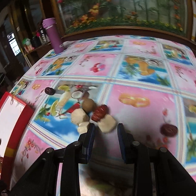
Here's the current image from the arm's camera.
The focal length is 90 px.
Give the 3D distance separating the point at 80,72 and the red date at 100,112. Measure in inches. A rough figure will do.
Best guess: 6 inches.

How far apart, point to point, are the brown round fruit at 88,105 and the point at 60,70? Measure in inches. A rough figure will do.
They're about 8 inches apart.

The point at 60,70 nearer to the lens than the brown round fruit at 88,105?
no

